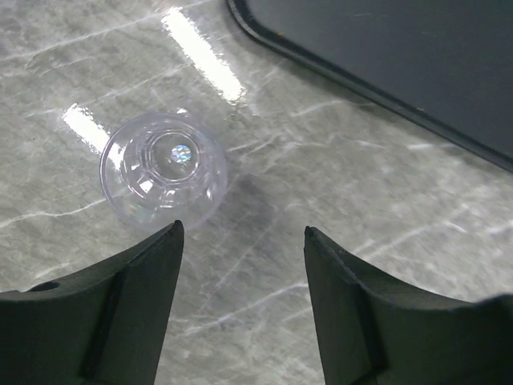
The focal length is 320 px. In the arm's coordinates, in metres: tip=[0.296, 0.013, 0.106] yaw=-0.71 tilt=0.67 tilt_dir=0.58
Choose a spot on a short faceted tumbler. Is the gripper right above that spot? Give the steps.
Short faceted tumbler: pixel (164, 176)
Spot straight below the gripper: (221, 187)
Gap right in the image: about -0.041 m
Gap up in the image: about 0.011 m
Image right, in the arm's axes = (cos(yaw), sin(yaw)) = (cos(-0.71), sin(-0.71)) = (0.758, -0.652)
Image up, in the arm's axes = (-sin(yaw), cos(yaw)) = (0.652, 0.758)
Move = gap right * image right + gap up * image up = -0.041 * (0.758, -0.652) + 0.011 * (0.652, 0.758) = (-0.024, 0.035) m
Target = tip + move = (0.296, 0.013) + (-0.024, 0.035) = (0.272, 0.048) m
Length of the move = sqrt((-0.024)^2 + 0.035^2) = 0.042 m
Lined up (within 0.02 m)? 0.042 >= 0.02, so no
